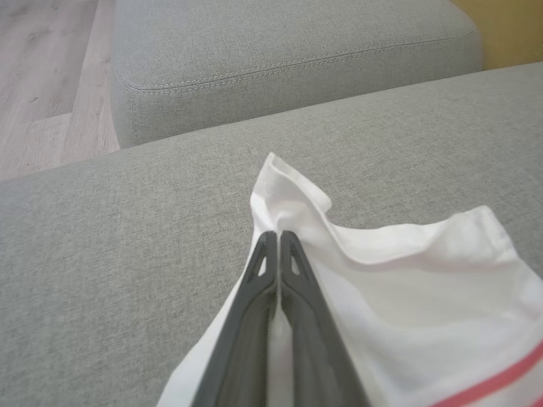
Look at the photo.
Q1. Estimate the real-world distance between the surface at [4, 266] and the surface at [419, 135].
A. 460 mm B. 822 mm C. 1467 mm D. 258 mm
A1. D

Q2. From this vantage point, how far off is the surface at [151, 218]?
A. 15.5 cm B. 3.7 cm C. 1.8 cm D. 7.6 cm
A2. A

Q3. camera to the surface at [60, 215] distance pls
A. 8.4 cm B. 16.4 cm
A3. B

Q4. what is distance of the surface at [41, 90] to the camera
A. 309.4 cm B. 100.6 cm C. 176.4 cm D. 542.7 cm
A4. B

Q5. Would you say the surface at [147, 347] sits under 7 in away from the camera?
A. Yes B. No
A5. A

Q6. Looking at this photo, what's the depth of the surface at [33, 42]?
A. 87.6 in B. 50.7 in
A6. B

